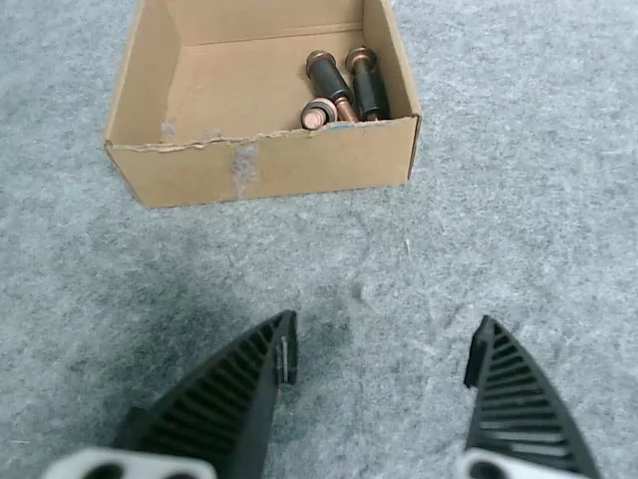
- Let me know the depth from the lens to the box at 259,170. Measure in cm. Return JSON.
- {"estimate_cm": 22.9}
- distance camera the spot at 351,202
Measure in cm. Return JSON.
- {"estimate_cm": 24.8}
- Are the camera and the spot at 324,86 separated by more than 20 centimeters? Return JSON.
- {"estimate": true}
